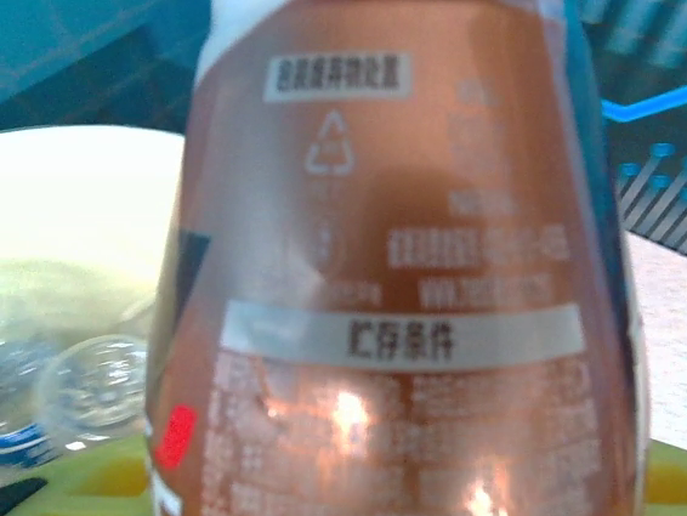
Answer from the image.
In this image, the blue label at (x=26, y=448) sits on the gripper's left.
Right now, the orange-capped bottle at (x=395, y=366) is 5.1 cm from the gripper tips.
In the wrist view, the vertical jog that puts the tool tip in line with the blue label at (x=26, y=448) is 14.8 cm down.
